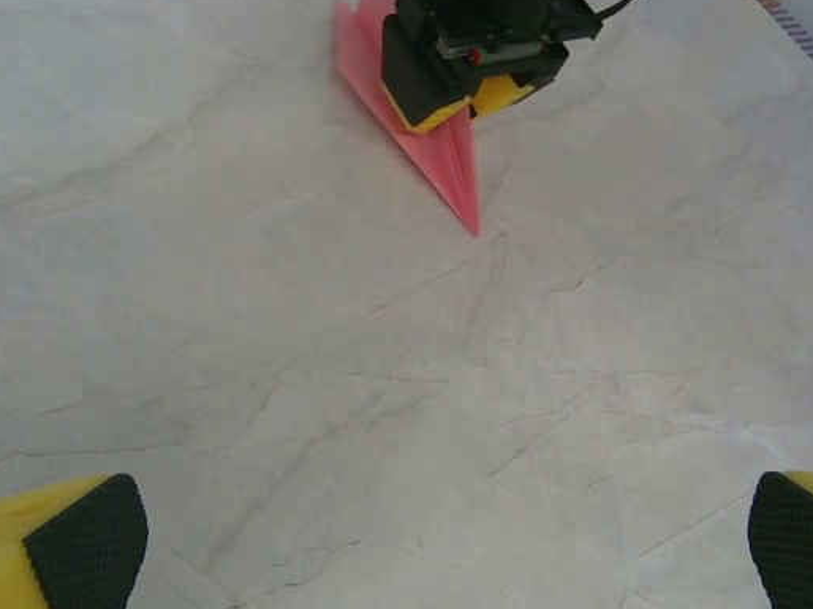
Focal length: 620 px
<question>How far is the plane at (446, 173) beyond where the jaws currently end, along the gripper axis (centimetres)? Roughly is fine. Number only.</question>
<answer>30</answer>
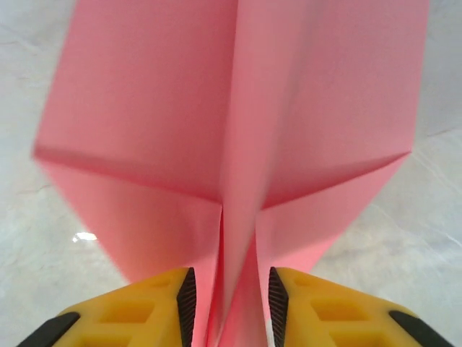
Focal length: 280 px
<question>How far is the plane at (231, 108) beyond where the jaws currently end, along the gripper axis (centimetres)? Roughly is fine. Number only.</question>
<answer>2</answer>
